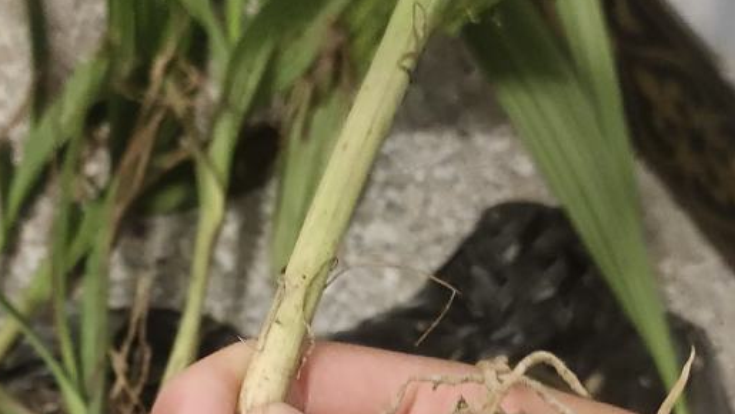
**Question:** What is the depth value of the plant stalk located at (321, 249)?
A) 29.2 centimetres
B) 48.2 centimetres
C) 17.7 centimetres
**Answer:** A

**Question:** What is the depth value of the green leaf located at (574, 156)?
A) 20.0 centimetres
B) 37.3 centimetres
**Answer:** B

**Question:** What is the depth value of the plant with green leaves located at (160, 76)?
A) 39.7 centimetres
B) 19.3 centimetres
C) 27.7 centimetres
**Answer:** A

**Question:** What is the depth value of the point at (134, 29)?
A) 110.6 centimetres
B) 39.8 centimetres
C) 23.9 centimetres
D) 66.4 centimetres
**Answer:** B

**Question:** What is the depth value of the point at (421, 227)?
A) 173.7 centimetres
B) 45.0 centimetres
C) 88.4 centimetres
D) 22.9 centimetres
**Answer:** B

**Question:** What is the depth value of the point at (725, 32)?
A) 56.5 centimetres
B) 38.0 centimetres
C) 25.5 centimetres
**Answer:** B

